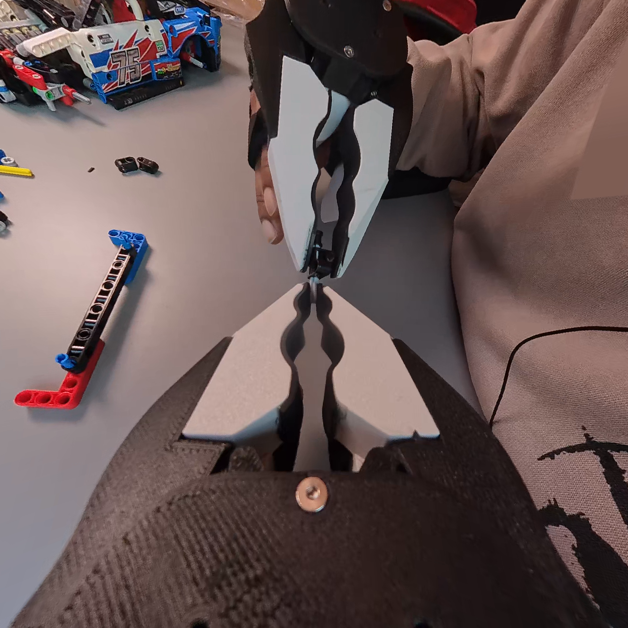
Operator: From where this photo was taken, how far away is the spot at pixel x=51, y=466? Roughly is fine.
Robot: I'd estimate 12cm.
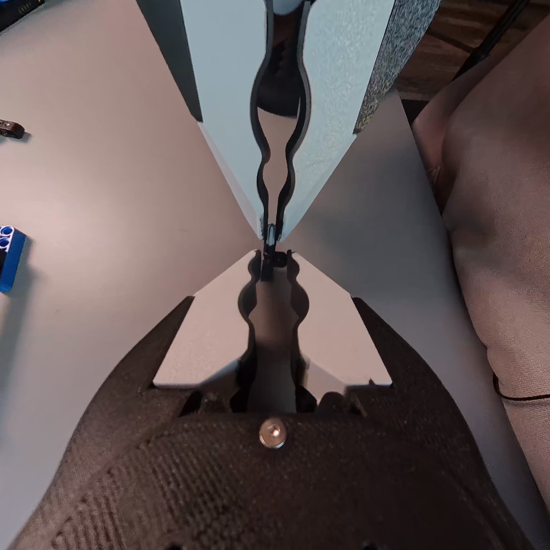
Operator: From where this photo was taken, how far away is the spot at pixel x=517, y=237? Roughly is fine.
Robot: I'd estimate 14cm.
